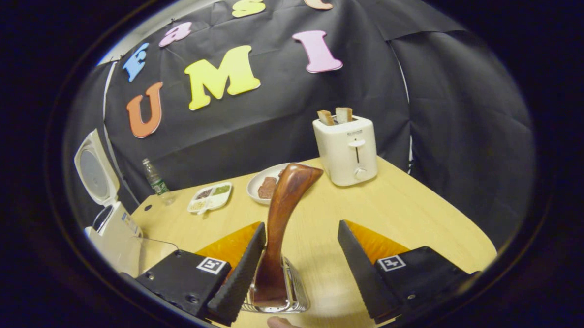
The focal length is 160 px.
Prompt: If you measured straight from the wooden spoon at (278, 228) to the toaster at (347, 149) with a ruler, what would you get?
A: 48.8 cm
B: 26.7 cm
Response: B

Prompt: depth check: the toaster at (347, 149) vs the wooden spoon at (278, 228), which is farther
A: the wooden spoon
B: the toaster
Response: B

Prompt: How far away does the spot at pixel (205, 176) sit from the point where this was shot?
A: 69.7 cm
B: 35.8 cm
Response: A

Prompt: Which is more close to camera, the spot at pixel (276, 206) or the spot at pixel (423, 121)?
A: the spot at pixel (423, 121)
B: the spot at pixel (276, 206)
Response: B

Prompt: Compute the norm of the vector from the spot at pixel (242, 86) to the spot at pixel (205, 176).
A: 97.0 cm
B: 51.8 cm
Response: B

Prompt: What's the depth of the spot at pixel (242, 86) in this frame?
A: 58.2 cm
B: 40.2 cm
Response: A

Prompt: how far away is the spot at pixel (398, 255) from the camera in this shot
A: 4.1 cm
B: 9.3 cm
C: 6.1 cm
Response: C

